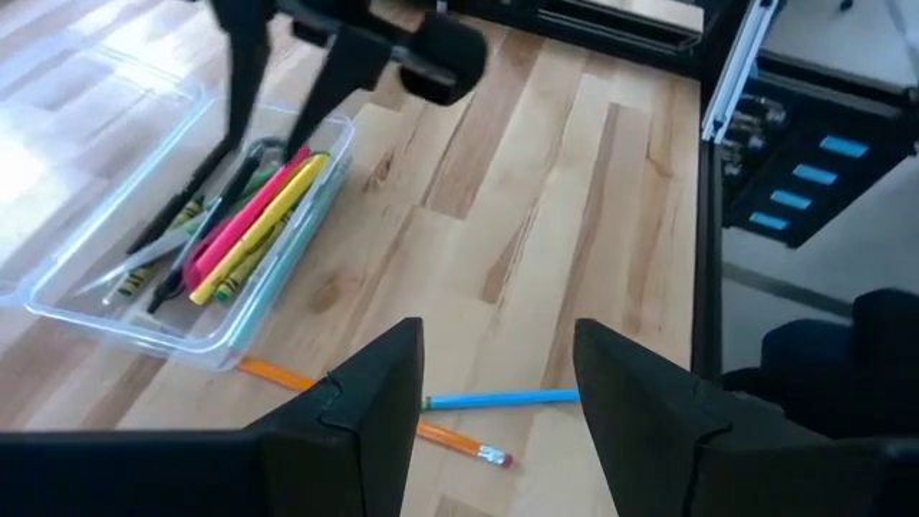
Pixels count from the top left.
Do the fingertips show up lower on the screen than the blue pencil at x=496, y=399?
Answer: No.
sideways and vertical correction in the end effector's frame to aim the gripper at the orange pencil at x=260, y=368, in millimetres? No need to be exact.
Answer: 133 left, 101 down
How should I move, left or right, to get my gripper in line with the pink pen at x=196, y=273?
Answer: left
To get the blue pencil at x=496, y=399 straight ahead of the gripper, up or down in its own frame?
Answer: down
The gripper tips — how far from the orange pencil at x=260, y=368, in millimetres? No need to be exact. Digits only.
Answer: 222
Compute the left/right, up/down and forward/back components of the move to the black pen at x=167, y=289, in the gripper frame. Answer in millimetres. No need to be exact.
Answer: 201 left, 62 down, 176 forward
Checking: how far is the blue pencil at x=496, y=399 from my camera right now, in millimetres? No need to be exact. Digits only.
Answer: 282
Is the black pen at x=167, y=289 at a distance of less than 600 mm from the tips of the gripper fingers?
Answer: Yes.
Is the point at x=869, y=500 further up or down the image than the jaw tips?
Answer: Down.
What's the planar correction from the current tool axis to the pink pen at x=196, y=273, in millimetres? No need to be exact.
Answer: 183 left, 53 down
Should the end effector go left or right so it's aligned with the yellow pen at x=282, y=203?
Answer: left
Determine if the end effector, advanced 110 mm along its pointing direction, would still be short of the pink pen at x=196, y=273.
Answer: Yes.
